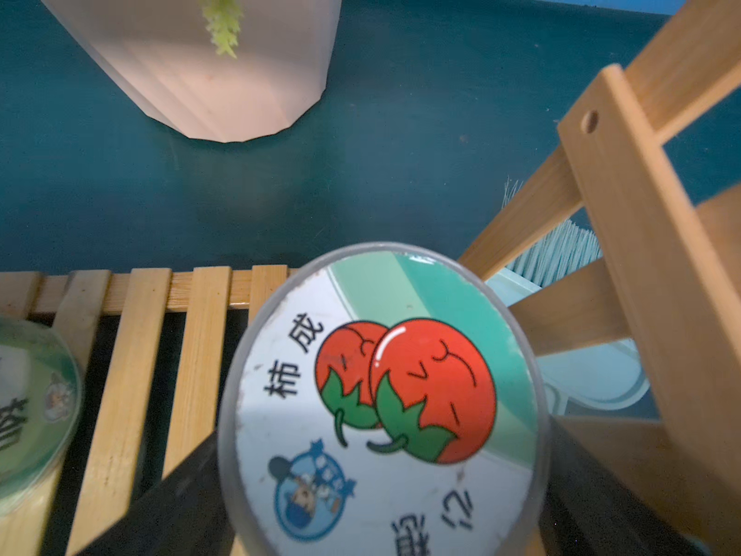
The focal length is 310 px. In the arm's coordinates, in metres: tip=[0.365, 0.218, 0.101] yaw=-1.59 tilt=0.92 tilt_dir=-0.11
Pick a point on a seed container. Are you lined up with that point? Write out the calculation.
Seed container: pixel (382, 399)
Where the gripper would land if lowered vertically: (377, 439)
Offset right in the picture ≈ -0.002 m
Offset up in the picture ≈ 0.009 m
Picture right, in the arm's axes = (cos(yaw), sin(yaw)) = (cos(-1.59), sin(-1.59)) = (-0.019, -1.000)
Picture up, in the arm's axes = (-sin(yaw), cos(yaw)) = (1.000, -0.019)
Move = offset right × picture right + offset up × picture up = -0.002 × (-0.019, -1.000) + 0.009 × (1.000, -0.019) = (0.009, 0.002) m
Target = tip + move = (0.365, 0.218) + (0.009, 0.002) = (0.374, 0.220) m
Distance to move = √(0.009² + 0.002²) = 0.009 m
Lined up (within 0.02 m)? 0.009 < 0.02, so yes
